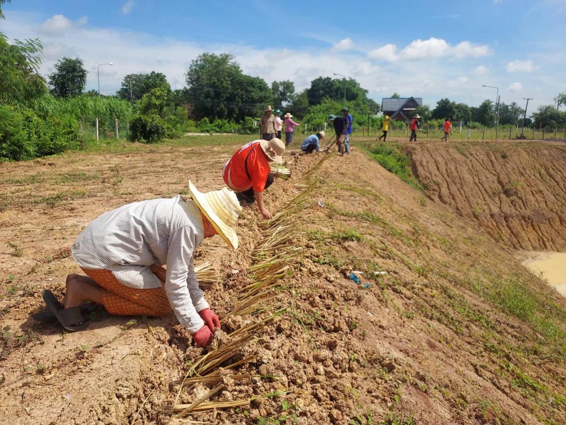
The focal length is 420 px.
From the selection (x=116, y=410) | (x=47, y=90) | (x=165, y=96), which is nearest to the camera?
(x=116, y=410)

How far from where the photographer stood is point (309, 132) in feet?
108

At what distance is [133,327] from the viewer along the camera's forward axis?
2.95m

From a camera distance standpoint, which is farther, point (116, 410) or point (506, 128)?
point (506, 128)

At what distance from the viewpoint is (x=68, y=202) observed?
23.4 feet

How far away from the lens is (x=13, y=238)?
5207 mm

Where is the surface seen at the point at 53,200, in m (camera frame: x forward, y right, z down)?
(7.29, -3.98, -0.21)

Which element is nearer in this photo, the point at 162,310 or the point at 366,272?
the point at 162,310

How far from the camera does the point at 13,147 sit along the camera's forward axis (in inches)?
465

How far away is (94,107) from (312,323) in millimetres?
23831

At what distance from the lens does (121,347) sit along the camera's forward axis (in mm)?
2713

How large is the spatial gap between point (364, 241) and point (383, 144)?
1701 centimetres

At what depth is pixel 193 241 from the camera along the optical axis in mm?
2701

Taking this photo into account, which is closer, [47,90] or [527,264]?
[47,90]

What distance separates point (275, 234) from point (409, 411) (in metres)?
2.81

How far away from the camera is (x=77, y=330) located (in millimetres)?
2891

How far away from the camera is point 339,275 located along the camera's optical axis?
13.9 ft

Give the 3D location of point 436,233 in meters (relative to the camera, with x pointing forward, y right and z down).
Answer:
(9.93, 3.62, 0.50)

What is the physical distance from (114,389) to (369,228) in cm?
448

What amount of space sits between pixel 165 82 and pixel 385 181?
47453mm

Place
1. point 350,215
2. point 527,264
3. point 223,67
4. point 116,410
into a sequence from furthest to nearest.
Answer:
1. point 223,67
2. point 527,264
3. point 350,215
4. point 116,410

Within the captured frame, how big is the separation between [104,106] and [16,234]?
2106 cm

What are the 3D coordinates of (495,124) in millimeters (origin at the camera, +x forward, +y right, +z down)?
(44875, 22624, -9366)
